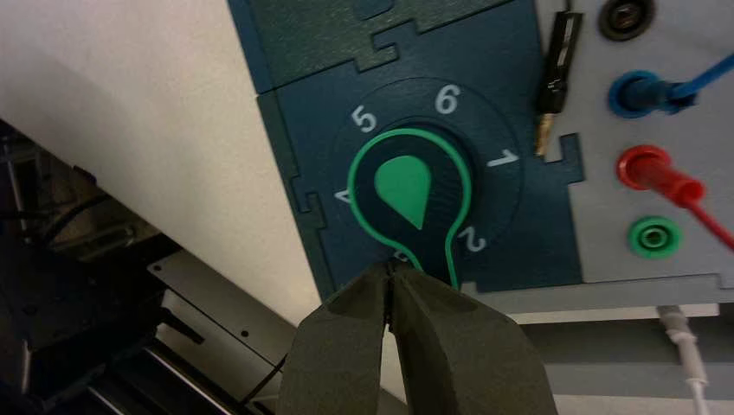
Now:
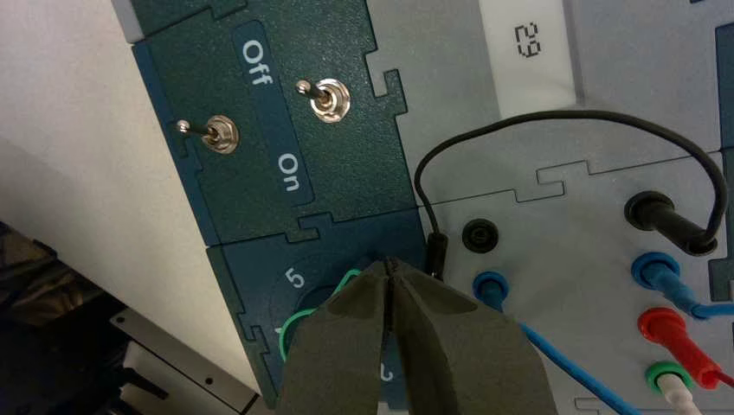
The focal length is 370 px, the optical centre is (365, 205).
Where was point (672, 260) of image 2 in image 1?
out of view
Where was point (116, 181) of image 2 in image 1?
[155, 91]
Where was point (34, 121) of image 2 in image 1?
[74, 32]
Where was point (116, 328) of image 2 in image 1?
[153, 276]
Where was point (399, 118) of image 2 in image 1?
out of view
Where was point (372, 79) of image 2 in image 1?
out of view
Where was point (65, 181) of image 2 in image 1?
[104, 97]
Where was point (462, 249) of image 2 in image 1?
[598, 40]
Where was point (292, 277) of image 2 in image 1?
[360, 119]
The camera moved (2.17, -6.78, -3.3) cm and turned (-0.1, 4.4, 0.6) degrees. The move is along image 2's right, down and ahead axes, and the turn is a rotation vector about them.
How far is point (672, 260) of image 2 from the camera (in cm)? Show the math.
In image 1: out of view, so can't triangulate
Depth ≈ 12.6 cm
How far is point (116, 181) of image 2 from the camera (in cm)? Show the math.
In image 1: (155, 91)
Lens distortion: small
With the camera's turn undone = (155, 91) rotated by (0.1, -4.4, -0.6) degrees = (114, 87)
Shift in y = 87 − 181 = -94 px
Pixels from centre = 87 − 205 = -118 px
Depth = (focal length × move down − pixels from centre × move ahead) ÷ shift = (370 × (-6.78) − (-118) × (-3.3)) ÷ (-94) = (-2508.6 − 389.4) ÷ (-94) = -2898 ÷ (-94) = 30.8 cm
